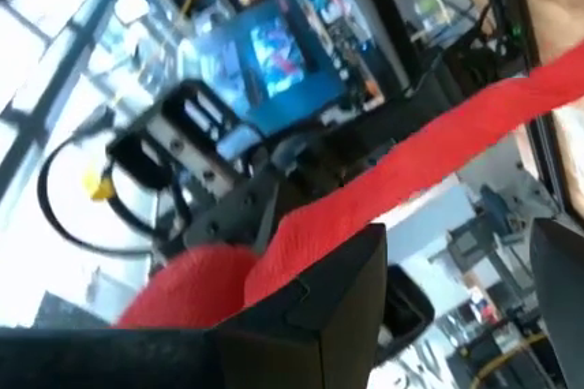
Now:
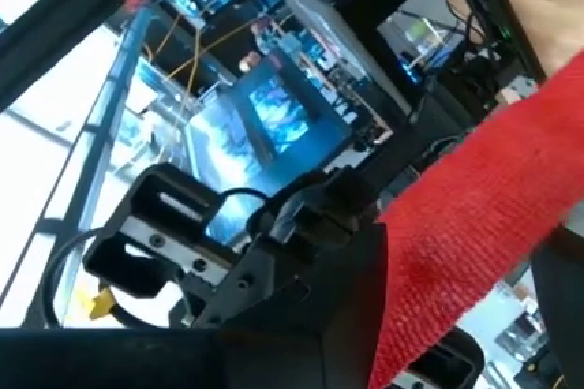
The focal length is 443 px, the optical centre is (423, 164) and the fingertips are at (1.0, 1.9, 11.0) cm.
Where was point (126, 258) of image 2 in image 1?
[140, 155]
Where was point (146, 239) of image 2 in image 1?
[168, 141]
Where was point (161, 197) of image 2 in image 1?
[185, 106]
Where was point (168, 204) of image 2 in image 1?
[189, 113]
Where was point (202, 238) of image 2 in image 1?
[213, 151]
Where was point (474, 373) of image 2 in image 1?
[422, 326]
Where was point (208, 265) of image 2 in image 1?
[215, 177]
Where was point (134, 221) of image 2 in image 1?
[161, 122]
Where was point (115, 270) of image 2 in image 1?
[130, 162]
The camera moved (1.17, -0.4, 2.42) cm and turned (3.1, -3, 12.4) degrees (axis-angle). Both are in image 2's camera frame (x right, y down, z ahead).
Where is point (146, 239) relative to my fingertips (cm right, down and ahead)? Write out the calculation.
Same point in image 1: (168, 141)
Lens distortion: small
With the camera's turn undone = (168, 141) rotated by (-3.1, 3, -12.4) degrees = (201, 216)
Parallax in x = 201 - 146 = 55 px
Pixels from centre = 201 - 423 = -222 px
Depth = (focal length * move right - pixels from centre * move ahead) / parallax = (443 * 1.17 - (-222) * 2.42) / 55 = (518.31 - (-537.24)) / 55 = 1055.55 / 55 = 19.2 cm
Right of the camera = (x - centre x) * depth / focal length = (146 - 423) * 19.2 / 443 = -12.0 cm
Down from the camera = (y - centre y) * depth / focal length = (239 - 164) * 19.2 / 443 = 3.3 cm
From the fingertips = (right, down, depth) - fingertips = (-12.0, 3.3, 19.2) - (1.0, 1.9, 11.0) = (-13.0, 1.4, 8.2) cm
Between the fingers? no
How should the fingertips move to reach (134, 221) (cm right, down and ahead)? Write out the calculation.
Same point in image 1: (161, 122)
Lens distortion: small
With the camera's turn undone = (161, 122) rotated by (-3.1, 3, -12.4) degrees = (191, 200)
Parallax in x = 191 - 134 = 57 px
Pixels from centre = 191 - 423 = -232 px
Depth = (focal length * move right - pixels from centre * move ahead) / parallax = (443 * 1.17 - (-232) * 2.42) / 57 = (518.31 - (-561.44)) / 57 = 1079.75 / 57 = 18.9 cm
Right of the camera: about -12.5 cm
Down from the camera: about 2.5 cm
From the fingertips = (right, down, depth) - fingertips = (-12.5, 2.5, 18.9) - (1.0, 1.9, 11.0) = (-13.5, 0.6, 7.9) cm
Between the fingers? no
